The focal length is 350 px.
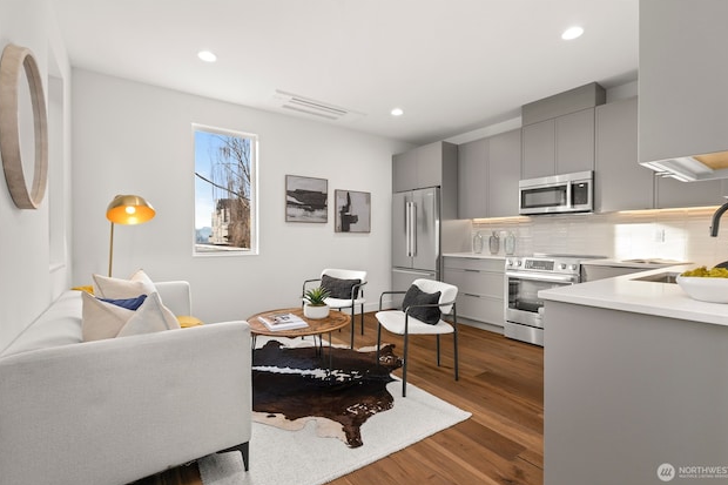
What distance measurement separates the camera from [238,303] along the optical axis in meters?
4.17

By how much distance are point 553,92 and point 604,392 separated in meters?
3.47

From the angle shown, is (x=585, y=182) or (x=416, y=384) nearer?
(x=416, y=384)

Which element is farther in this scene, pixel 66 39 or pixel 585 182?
pixel 585 182

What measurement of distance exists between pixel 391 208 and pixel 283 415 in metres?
3.85

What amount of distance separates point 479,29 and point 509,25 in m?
0.21

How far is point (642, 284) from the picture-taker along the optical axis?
1.68 meters

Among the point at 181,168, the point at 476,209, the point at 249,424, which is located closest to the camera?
the point at 249,424

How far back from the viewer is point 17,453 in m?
1.23

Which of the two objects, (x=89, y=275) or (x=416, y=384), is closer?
(x=416, y=384)

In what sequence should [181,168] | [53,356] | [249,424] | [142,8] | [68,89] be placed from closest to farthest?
1. [53,356]
2. [249,424]
3. [142,8]
4. [68,89]
5. [181,168]

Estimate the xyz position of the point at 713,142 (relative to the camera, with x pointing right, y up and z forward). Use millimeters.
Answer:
(1181, 337, 1152)

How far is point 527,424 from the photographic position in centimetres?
214

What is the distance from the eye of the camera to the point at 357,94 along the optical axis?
12.6 feet

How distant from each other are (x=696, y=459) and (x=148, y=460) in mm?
2025

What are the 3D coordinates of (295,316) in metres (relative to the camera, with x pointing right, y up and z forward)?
(-0.58, -0.62, 2.91)

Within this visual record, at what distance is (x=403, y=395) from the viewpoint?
249cm

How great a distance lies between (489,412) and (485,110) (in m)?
3.52

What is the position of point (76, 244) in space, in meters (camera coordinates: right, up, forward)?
(-2.70, -0.02, 3.29)

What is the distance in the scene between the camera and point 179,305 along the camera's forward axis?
3.03 metres

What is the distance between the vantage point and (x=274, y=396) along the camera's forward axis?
2.50m

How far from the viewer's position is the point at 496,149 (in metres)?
4.44

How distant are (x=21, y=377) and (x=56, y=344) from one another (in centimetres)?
19
